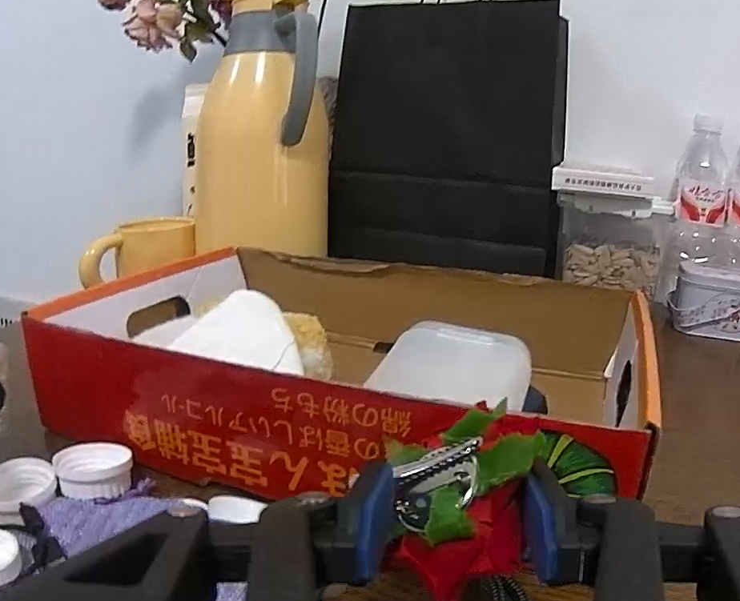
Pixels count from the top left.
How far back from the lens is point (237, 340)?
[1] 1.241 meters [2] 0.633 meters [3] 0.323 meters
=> [3]
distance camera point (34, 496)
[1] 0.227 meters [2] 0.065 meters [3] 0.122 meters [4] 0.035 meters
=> [1]
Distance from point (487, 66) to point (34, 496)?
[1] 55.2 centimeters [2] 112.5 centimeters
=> [1]
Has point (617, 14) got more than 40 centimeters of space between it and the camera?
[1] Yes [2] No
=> [1]
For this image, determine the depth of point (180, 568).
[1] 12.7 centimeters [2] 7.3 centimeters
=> [2]
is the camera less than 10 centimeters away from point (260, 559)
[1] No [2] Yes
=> [2]
